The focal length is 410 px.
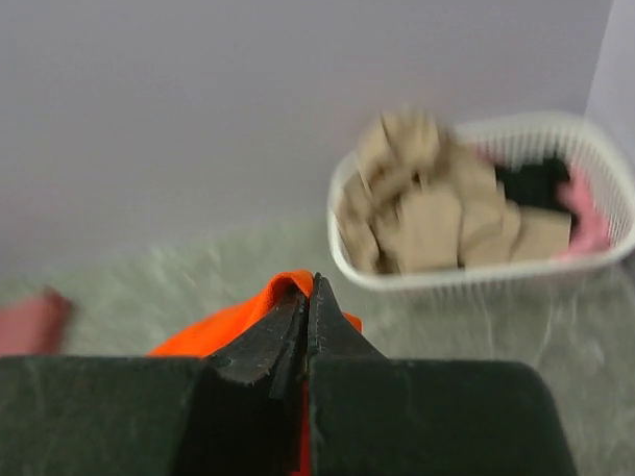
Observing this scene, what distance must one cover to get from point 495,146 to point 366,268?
0.271 meters

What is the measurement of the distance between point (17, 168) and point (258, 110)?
38.8 centimetres

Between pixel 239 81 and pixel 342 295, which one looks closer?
pixel 239 81

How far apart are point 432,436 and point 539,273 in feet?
1.645

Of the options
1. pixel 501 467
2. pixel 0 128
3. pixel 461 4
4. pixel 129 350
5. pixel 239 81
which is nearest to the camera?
pixel 501 467

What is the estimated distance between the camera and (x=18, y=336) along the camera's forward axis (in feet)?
2.365

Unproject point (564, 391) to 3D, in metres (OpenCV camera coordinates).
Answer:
(0.277, 0.172, 0.450)

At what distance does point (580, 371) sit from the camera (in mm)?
457

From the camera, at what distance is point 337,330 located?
9.4 cm

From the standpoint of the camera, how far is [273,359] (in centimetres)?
7.7

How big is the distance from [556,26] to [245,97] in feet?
1.273

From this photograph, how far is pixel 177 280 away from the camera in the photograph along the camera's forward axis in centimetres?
74.8

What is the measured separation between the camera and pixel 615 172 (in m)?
0.501

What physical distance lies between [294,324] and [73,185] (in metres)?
0.681

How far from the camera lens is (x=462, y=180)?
23.30 inches

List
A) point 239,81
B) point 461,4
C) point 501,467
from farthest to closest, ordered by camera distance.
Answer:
point 239,81 > point 461,4 > point 501,467

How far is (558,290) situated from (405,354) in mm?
208

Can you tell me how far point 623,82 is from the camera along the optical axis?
45.8 centimetres

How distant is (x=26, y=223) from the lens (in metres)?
0.719

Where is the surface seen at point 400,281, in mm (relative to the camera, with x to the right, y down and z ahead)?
(103, 54, 505)

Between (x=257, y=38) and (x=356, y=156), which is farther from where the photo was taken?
(x=356, y=156)

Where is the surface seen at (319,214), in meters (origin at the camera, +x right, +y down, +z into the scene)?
(0.004, -0.041, 0.703)

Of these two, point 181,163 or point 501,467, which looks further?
point 181,163
